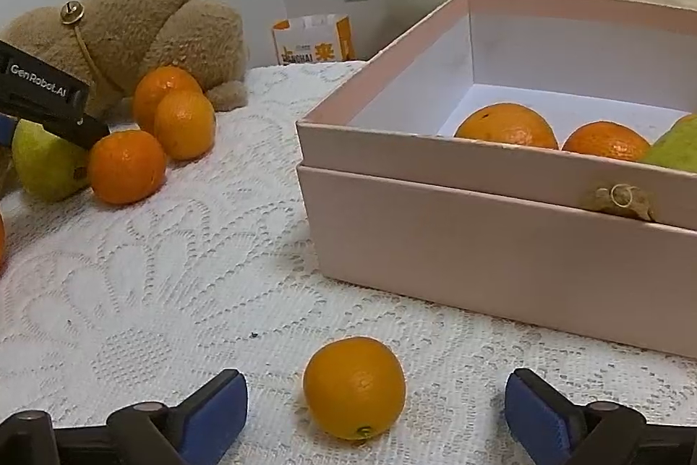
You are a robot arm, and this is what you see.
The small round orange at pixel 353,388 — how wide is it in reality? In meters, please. 0.029 m.
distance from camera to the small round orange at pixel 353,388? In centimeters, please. 14.8 cm.
